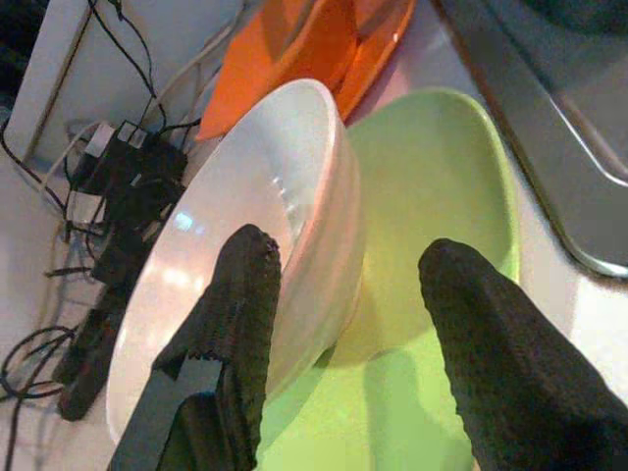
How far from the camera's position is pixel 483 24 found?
210 mm

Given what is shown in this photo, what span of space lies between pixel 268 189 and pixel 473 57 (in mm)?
128

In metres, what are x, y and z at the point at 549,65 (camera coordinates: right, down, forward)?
(0.099, -0.074, 0.164)

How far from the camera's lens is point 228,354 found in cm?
6.3

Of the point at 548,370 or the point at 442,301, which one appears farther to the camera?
the point at 442,301

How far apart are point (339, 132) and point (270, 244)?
0.052 meters

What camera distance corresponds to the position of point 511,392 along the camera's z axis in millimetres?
64

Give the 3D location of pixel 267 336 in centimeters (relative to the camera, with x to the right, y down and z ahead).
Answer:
(-1.1, 2.1, 8.6)

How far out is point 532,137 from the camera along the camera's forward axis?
0.151 meters

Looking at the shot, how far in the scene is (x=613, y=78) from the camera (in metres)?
0.141

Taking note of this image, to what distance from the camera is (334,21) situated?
9.83 inches

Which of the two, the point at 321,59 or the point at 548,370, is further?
the point at 321,59

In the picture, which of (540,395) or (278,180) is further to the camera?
(278,180)

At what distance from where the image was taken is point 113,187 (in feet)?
1.724

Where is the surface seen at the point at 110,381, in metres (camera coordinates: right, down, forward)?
(-0.098, 0.067, 0.187)

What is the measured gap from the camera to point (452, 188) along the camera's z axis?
16.2cm

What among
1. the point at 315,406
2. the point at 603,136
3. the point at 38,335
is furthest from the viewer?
the point at 38,335

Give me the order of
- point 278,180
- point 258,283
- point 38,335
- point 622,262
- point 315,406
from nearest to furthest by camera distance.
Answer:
1. point 258,283
2. point 622,262
3. point 315,406
4. point 278,180
5. point 38,335

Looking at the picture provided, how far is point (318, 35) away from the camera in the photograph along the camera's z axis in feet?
0.785

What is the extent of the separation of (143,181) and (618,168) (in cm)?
51.8

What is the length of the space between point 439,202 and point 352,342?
0.071 m

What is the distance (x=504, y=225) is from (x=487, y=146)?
0.113 ft

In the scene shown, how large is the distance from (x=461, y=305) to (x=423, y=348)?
0.224 feet
